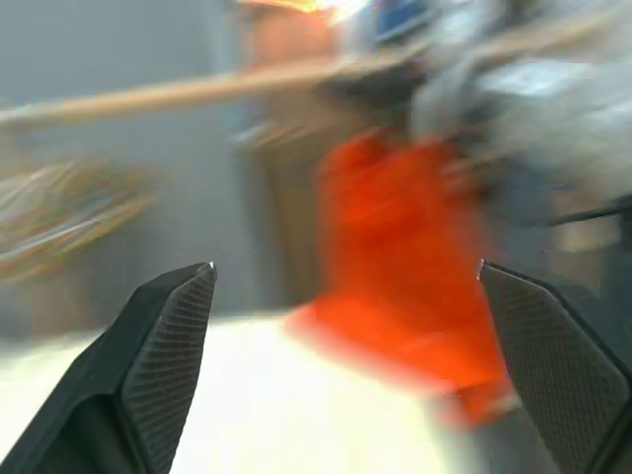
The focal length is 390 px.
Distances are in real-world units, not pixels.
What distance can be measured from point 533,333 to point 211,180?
81.2 centimetres

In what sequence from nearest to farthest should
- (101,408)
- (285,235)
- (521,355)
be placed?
1. (101,408)
2. (521,355)
3. (285,235)

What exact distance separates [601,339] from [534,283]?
18 mm

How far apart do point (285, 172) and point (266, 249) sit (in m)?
0.177

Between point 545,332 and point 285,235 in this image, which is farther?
point 285,235

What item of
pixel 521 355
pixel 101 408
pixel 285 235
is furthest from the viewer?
pixel 285 235

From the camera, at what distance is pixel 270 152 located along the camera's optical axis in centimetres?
82.4

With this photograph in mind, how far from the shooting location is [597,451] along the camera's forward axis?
0.063 m

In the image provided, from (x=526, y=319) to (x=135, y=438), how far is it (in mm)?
78

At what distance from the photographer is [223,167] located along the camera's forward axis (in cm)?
83.3

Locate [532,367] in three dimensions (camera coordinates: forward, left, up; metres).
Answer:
(0.080, -0.045, -0.027)

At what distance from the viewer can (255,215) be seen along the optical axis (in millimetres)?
859

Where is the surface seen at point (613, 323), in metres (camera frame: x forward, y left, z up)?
(0.066, -0.051, -0.015)

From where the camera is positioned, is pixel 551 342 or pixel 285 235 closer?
pixel 551 342

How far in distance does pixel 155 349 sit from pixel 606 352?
0.075m

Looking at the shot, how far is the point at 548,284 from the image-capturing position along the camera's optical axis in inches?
3.05

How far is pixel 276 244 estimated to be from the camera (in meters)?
0.867

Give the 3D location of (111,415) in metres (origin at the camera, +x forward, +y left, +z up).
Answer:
(0.059, 0.031, -0.027)

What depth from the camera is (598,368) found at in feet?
0.202

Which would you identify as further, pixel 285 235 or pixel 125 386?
pixel 285 235

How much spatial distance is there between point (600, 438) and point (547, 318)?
0.021 meters

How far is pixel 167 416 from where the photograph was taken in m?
0.071

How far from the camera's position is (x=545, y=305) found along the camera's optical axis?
7.5 cm
